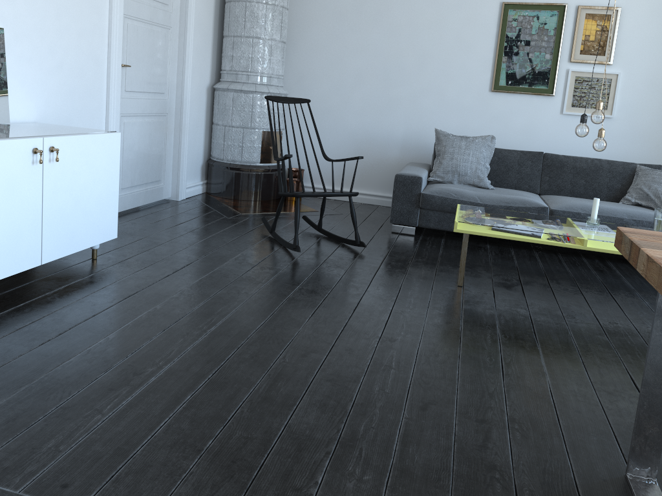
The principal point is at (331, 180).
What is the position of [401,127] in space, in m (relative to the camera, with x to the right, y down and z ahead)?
(0.69, -0.52, 5.58)

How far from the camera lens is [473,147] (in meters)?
4.85

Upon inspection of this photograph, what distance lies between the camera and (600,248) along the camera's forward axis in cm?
307

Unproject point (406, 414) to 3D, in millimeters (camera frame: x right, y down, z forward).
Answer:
(256, 791, 1916)

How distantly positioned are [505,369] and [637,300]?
5.03 feet

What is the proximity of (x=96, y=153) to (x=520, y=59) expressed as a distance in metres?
3.85

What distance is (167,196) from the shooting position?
16.5 feet

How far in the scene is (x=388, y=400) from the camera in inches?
78.5

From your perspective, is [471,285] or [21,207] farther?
[471,285]

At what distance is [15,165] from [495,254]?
315 cm

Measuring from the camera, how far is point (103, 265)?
3148 mm

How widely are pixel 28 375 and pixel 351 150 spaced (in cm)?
409

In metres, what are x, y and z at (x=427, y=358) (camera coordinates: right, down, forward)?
(0.40, 0.74, 2.35)

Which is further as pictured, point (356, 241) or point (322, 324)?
point (356, 241)

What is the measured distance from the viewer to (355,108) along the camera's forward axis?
567 centimetres

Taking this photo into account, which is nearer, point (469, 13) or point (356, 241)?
point (356, 241)

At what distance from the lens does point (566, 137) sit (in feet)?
17.2

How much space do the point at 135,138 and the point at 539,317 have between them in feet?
10.4

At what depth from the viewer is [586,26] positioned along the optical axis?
16.7 ft

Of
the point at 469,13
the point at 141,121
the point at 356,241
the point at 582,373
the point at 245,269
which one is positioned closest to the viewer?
the point at 582,373

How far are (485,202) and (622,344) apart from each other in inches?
70.0

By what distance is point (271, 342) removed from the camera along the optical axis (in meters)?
2.37

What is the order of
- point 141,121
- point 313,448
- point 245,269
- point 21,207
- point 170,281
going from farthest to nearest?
1. point 141,121
2. point 245,269
3. point 170,281
4. point 21,207
5. point 313,448
